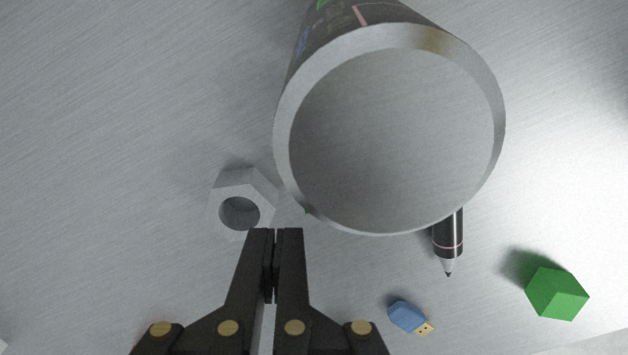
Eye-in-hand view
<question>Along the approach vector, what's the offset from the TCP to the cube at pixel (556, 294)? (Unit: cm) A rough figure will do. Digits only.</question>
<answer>8</answer>
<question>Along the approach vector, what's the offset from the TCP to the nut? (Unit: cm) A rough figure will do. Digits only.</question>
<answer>10</answer>
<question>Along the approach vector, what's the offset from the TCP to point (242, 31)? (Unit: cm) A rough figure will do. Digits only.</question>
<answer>10</answer>
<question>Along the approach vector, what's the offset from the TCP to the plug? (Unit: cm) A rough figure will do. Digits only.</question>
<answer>10</answer>
